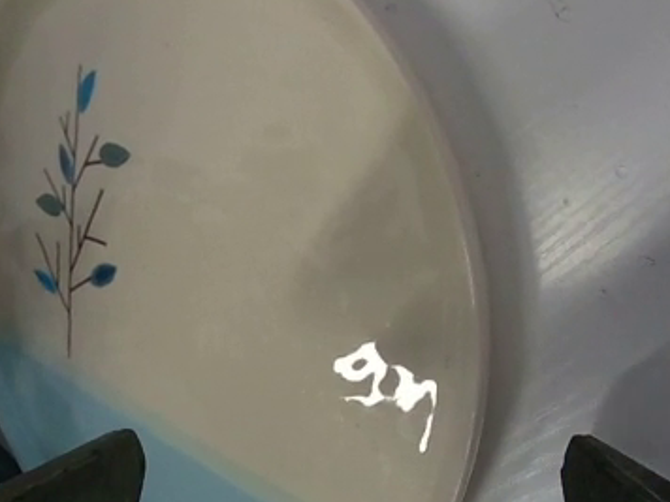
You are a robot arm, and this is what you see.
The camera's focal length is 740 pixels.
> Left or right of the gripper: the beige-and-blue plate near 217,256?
left
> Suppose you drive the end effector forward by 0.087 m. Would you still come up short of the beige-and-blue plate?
no
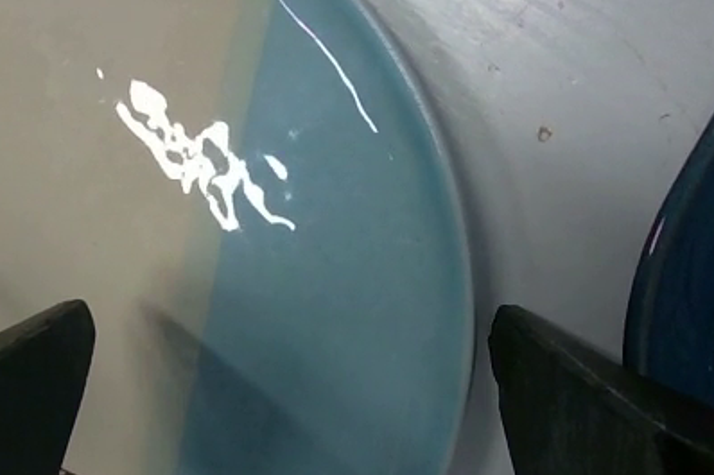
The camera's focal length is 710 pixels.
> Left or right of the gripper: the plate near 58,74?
left
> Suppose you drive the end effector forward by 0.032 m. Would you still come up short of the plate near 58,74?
yes
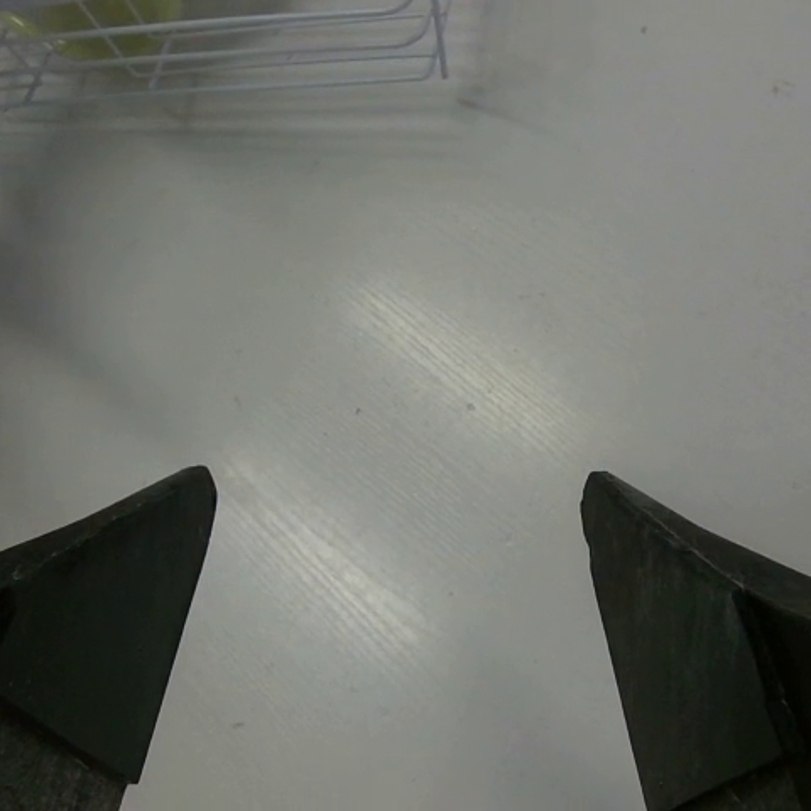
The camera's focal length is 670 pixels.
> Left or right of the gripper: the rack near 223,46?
left
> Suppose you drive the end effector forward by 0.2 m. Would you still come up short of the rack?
yes
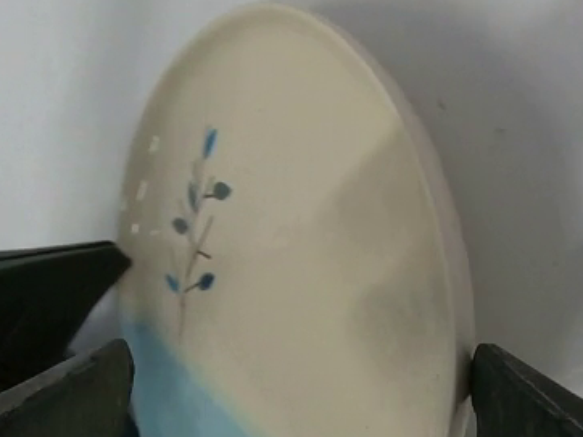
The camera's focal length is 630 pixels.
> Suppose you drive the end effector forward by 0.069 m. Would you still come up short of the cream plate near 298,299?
no
